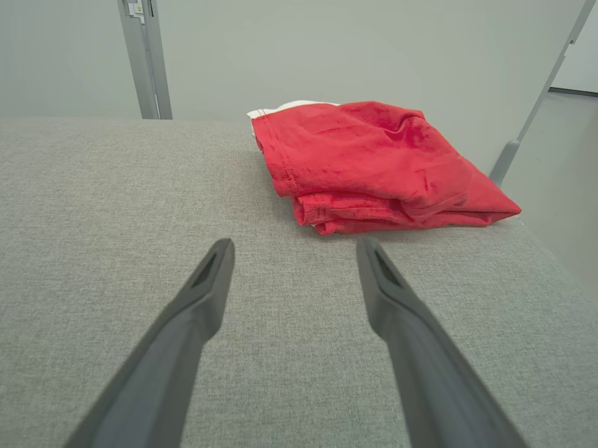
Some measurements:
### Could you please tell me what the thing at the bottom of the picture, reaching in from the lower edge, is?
It appears to be a pair of dark grey gripper fingers.

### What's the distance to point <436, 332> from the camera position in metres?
It's 0.071 metres away.

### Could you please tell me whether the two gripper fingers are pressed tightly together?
No, they are apart.

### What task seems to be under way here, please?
Possibly picking up or folding cloth.

